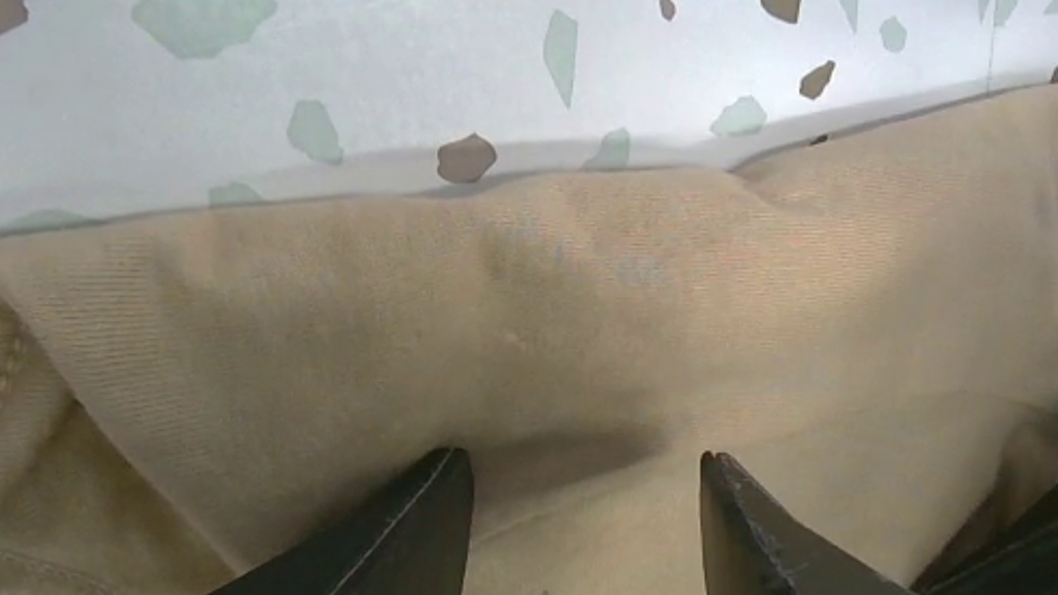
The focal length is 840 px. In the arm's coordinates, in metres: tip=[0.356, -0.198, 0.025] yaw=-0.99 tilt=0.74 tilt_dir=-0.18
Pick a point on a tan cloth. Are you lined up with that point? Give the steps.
Tan cloth: at (162, 395)
Spot straight below the gripper: (566, 454)
Error right in the picture ≈ -0.062 m
Error up in the picture ≈ 0.029 m
Picture right, in the arm's axes = (cos(yaw), sin(yaw)) = (cos(-0.99), sin(-0.99)) = (0.549, -0.836)
Picture up, in the arm's axes = (-sin(yaw), cos(yaw)) = (0.836, 0.549)
Move = error right · picture right + error up · picture up = -0.062 · (0.549, -0.836) + 0.029 · (0.836, 0.549) = (-0.010, 0.068) m
Goal = tip + move = (0.356, -0.198) + (-0.010, 0.068) = (0.346, -0.130) m
Length of the move = √((-0.010)² + 0.068²) = 0.069 m
Lined up (within 0.02 m)? 0.069 ≥ 0.02, so no
